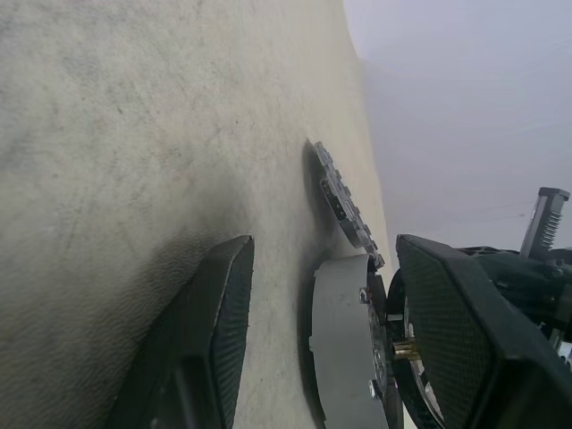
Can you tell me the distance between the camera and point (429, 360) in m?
0.08

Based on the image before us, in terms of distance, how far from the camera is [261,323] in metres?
0.11

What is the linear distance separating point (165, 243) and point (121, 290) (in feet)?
0.05

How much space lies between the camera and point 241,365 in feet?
0.30

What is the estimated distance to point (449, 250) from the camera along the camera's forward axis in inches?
3.30

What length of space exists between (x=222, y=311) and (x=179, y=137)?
0.04 m

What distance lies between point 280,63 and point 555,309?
0.17m

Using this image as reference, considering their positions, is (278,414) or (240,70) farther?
(240,70)

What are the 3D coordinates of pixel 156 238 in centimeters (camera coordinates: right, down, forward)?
(-2.7, 0.5, 7.3)

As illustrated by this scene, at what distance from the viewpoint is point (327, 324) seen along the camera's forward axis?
0.438 feet

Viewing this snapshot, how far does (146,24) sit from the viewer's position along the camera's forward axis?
8.3 cm

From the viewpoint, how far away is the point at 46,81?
0.06 metres

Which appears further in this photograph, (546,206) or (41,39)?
(546,206)

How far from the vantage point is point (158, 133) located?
8.0cm

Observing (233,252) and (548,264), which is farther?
(548,264)

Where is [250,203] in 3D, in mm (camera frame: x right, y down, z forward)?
(-12, -4, 119)

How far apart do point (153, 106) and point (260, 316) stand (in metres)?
0.07

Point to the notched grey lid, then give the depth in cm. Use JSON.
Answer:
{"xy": [344, 206], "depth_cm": 18.2}
